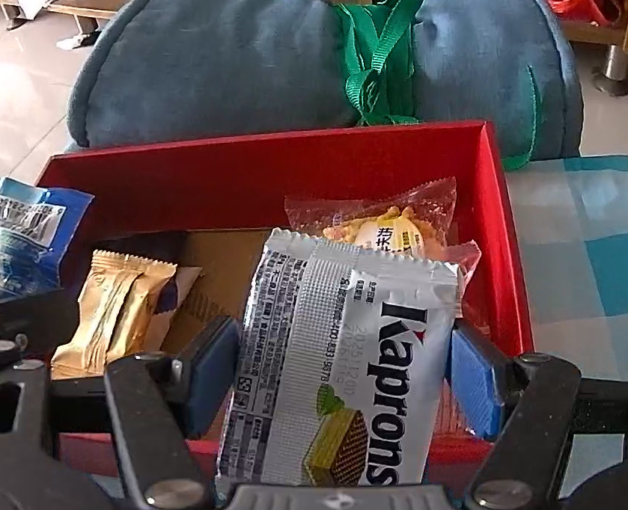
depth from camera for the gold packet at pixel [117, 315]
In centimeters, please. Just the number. 26.9
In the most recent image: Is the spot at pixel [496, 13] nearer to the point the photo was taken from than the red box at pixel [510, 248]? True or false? False.
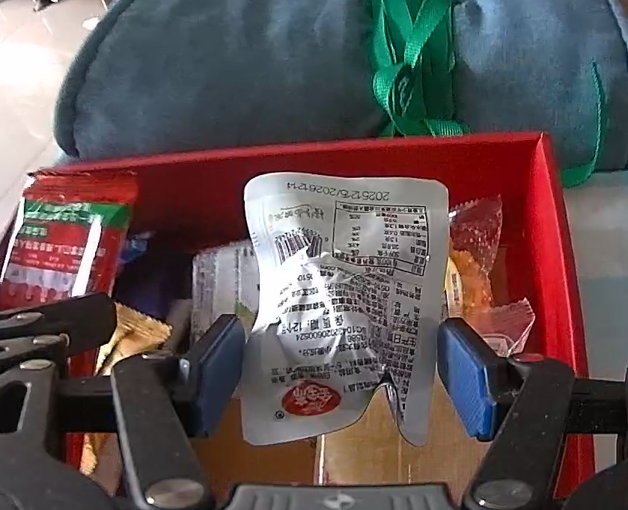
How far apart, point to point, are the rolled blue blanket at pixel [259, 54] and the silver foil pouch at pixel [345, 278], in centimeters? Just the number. 20.5
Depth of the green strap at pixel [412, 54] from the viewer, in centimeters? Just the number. 28.4
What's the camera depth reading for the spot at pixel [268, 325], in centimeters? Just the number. 14.4
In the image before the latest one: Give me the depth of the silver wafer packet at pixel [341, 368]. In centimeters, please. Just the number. 13.6
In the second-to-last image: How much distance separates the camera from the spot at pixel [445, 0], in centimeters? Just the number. 41.0
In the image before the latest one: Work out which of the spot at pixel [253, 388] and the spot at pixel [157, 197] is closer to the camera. spot at pixel [253, 388]
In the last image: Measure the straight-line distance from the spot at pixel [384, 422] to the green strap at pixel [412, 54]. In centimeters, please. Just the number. 20.3
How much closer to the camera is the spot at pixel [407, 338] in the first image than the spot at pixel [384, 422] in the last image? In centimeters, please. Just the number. 2.7
